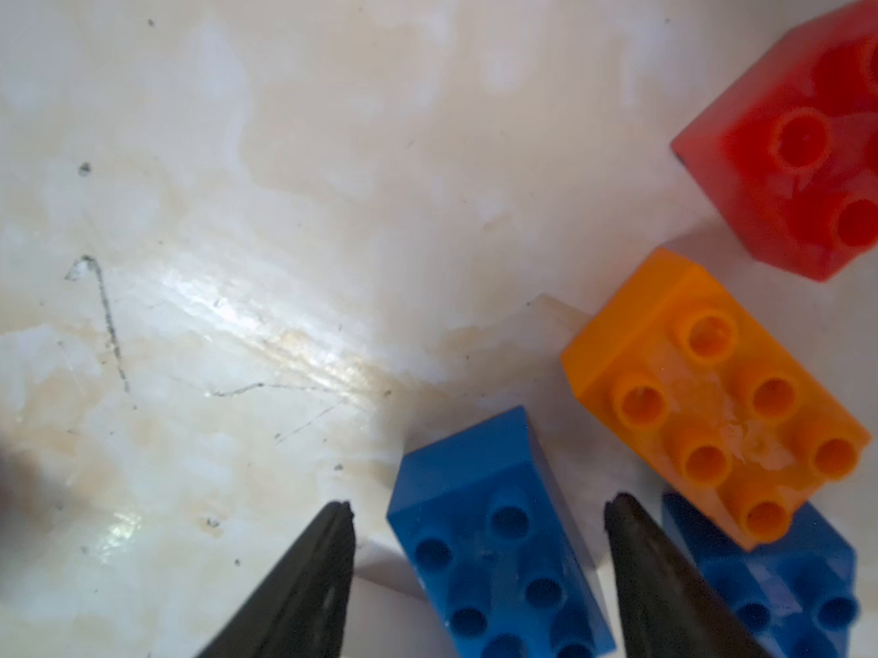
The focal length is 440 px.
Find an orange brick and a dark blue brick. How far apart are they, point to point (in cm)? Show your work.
Orange brick: pixel (719, 399), depth ≈ 8.2 cm
Dark blue brick: pixel (501, 548), depth ≈ 8.7 cm
Offset in the image plane ≈ 4.9 cm
Depth offset = 8.7 - 8.2 = 0.5 cm
Distance = √(offset in the image plane² + depth offset²) = √(4.9² + 0.5²) = 4.9 cm
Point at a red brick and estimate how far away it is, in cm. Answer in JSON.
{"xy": [820, 146], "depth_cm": 7.0}
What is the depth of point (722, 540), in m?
0.09
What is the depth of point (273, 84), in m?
0.09
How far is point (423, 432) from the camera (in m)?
0.11
